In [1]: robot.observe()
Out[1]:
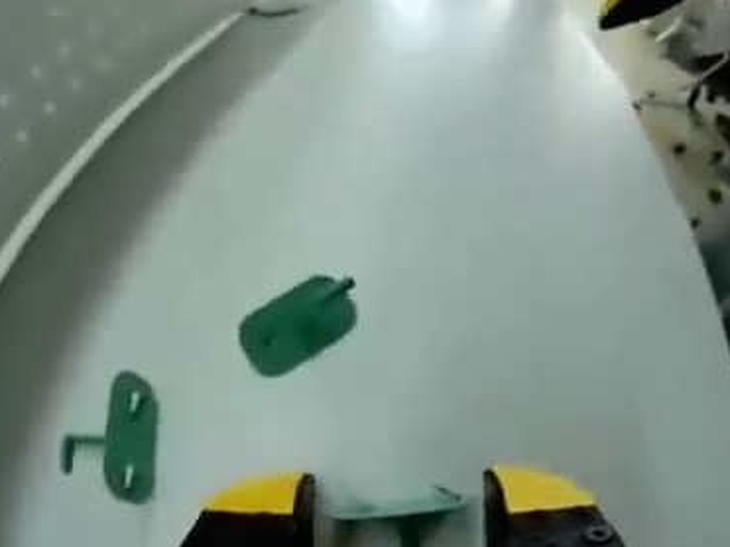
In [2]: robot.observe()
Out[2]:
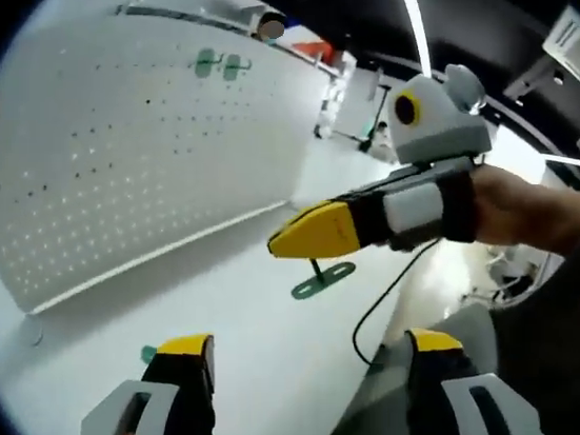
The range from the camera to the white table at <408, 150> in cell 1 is two hundred twenty-three millimetres.
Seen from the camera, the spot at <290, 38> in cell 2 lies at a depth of two thousand nine hundred three millimetres.
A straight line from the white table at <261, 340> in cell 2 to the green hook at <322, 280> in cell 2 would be one hundred ninety-nine millimetres long.
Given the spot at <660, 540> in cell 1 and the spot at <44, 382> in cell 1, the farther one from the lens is the spot at <44, 382> in cell 1.
